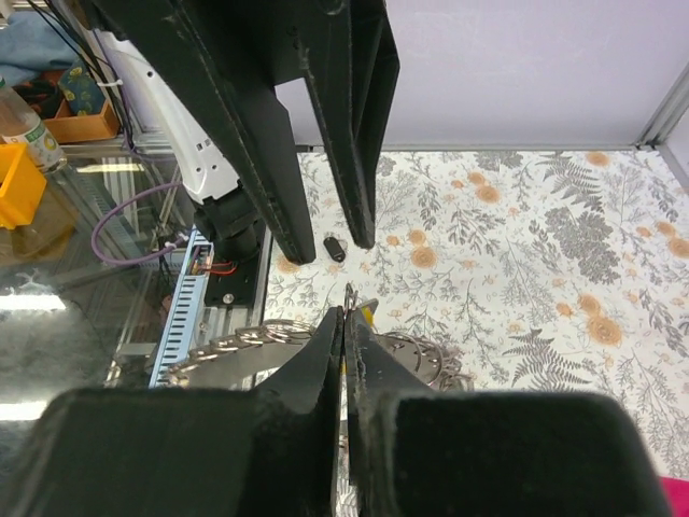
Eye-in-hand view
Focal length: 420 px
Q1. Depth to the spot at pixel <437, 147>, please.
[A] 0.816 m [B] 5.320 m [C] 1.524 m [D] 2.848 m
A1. A

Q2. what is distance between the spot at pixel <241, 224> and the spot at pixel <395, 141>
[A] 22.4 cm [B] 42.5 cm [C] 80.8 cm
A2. B

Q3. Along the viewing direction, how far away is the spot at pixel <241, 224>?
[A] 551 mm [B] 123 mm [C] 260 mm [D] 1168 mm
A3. A

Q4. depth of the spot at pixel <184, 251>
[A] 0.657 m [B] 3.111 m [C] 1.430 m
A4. A

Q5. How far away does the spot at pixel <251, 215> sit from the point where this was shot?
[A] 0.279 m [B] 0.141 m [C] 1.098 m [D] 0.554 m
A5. D

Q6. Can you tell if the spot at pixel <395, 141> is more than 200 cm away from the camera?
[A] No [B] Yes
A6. A

